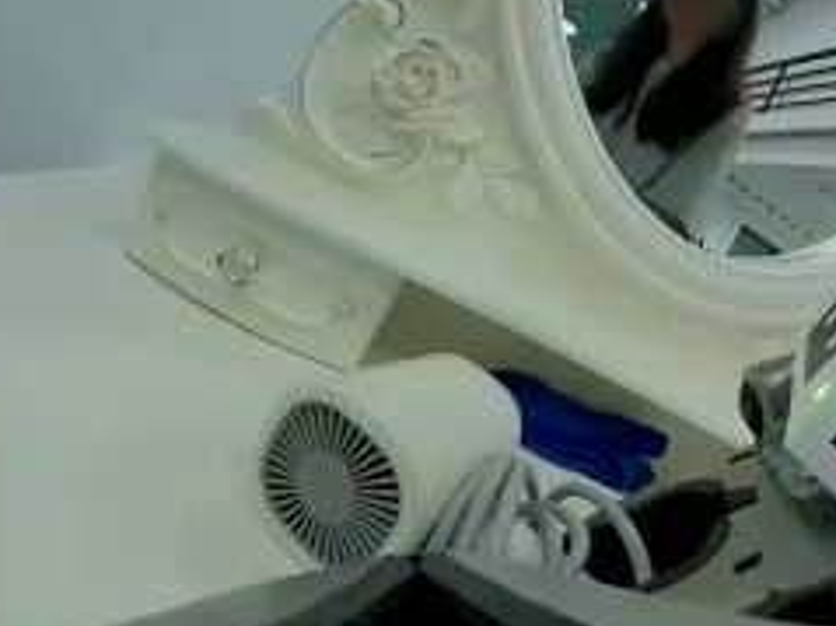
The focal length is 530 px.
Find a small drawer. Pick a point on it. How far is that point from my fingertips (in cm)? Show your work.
Where the fingertips would meet: pixel (438, 544), depth ≈ 11.0 cm
Small drawer: pixel (246, 264), depth ≈ 30.3 cm
Ahead = object depth - fingertip depth = 30.3 - 11.0 = 19.3 cm
Right of the fingertips ≈ -9.9 cm
Down from the fingertips ≈ -7.5 cm
Distance = sqrt(ahead^2 + right^2 + down^2) = sqrt(19.3^2 + (-9.9)^2 + (-7.5)^2) = 23.0 cm
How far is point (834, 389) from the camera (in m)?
0.095
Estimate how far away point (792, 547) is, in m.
0.111
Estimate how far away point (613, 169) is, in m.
0.396
